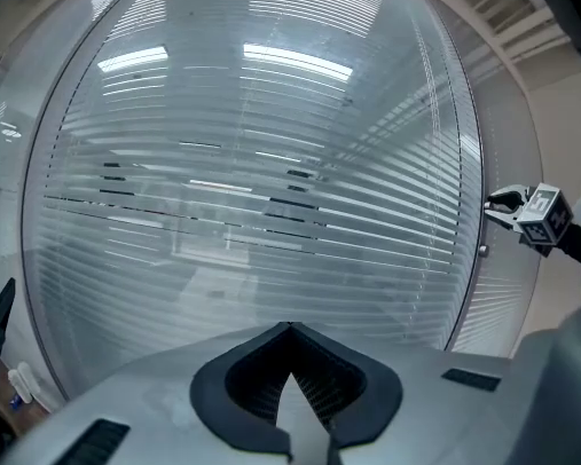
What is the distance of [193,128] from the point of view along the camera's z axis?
246 mm

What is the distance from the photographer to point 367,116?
30.8 cm

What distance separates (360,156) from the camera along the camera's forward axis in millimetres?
303

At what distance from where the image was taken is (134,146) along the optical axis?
8.90 inches

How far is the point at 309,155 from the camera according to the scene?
0.288m

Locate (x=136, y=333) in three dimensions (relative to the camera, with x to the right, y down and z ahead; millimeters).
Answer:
(-297, 195, 236)

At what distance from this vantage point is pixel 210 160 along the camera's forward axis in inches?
10.04

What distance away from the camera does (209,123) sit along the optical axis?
250mm

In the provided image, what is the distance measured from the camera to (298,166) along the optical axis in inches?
11.27

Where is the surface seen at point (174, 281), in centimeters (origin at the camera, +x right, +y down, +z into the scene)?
(-19.7, 8.2, 25.5)

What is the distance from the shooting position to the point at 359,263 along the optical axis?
1.026ft

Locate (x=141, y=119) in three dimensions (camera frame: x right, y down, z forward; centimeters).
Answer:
(-26.8, -20.9, 22.3)
